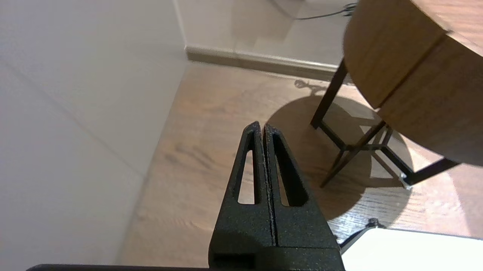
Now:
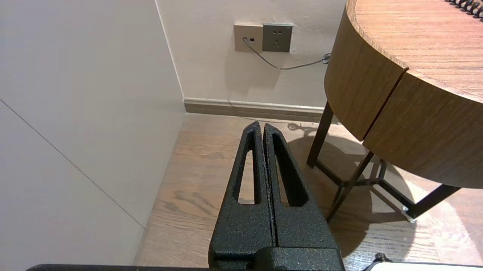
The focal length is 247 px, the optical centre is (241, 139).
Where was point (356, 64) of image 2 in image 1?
[386, 21]
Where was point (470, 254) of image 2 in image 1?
[457, 222]
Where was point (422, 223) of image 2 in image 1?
[417, 190]
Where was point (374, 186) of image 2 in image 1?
[376, 152]
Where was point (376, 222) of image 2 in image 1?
[372, 186]
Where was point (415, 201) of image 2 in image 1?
[414, 169]
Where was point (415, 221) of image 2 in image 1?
[411, 188]
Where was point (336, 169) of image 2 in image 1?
[340, 132]
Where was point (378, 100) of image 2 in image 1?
[405, 66]
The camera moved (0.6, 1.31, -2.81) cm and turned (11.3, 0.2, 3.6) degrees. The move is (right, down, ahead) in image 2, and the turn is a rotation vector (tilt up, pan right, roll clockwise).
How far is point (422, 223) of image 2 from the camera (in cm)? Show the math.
Match in image 1: (417, 190)
Lens distortion: small
Without the rotation = (417, 190) rotated by (-11.3, -0.2, -3.6) degrees = (431, 231)
Parallax in x = 431 - 422 = 9 px, too small to triangulate
Estimated depth ≈ 75.6 cm
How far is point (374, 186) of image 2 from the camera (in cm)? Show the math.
Match in image 1: (376, 152)
Lens distortion: small
Without the rotation = (376, 152) rotated by (-11.3, -0.2, -3.6) degrees = (381, 193)
Parallax in x = 381 - 374 = 7 px, too small to triangulate
Estimated depth ≈ 83.9 cm
